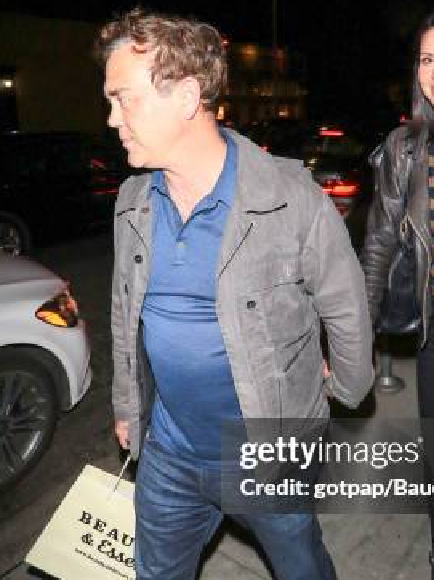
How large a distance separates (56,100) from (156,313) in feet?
69.2

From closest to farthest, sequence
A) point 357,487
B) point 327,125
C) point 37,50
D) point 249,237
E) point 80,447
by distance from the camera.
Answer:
point 249,237
point 357,487
point 80,447
point 327,125
point 37,50

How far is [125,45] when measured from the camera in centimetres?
177

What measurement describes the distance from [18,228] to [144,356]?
786 cm

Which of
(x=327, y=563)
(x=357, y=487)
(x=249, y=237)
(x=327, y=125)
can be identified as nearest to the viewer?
(x=249, y=237)

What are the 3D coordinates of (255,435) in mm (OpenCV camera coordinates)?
(109, 410, 1837)

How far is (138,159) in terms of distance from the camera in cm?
181

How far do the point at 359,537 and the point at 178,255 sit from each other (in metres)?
1.99

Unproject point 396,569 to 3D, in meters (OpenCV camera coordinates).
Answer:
(0.81, 1.25, 2.87)

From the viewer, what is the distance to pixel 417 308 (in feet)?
7.82

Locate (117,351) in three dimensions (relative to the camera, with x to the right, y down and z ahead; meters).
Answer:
(-0.33, 0.20, 2.18)

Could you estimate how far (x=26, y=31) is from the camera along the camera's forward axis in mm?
20235

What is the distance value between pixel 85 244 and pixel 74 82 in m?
13.4

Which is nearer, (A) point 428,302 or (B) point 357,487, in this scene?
(A) point 428,302

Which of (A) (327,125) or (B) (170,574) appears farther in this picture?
(A) (327,125)

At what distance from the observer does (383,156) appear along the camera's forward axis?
7.80 ft

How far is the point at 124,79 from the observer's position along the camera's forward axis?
175 centimetres

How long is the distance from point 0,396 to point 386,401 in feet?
8.18

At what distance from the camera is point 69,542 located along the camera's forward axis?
2.27m

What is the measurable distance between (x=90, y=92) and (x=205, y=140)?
71.9 feet

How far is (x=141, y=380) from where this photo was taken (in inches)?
83.9

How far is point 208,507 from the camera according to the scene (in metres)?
2.03

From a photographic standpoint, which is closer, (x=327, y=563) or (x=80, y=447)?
(x=327, y=563)
